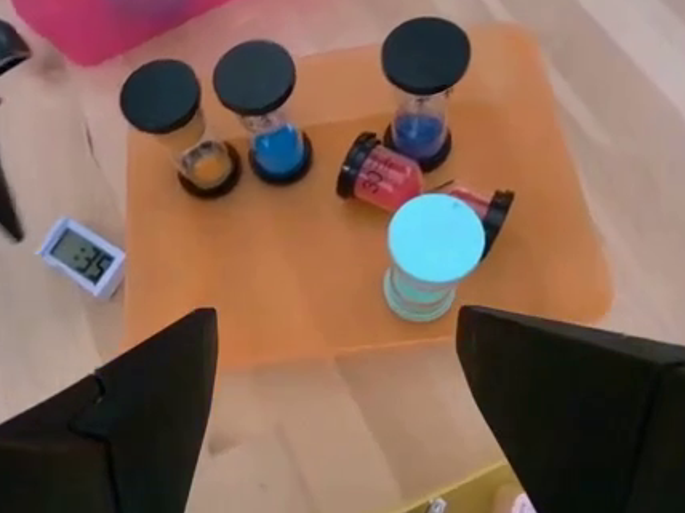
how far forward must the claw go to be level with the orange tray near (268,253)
235 millimeters
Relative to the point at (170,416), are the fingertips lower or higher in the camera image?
higher
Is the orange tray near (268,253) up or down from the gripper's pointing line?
down
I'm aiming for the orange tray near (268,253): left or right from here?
left
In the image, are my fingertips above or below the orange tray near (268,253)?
below
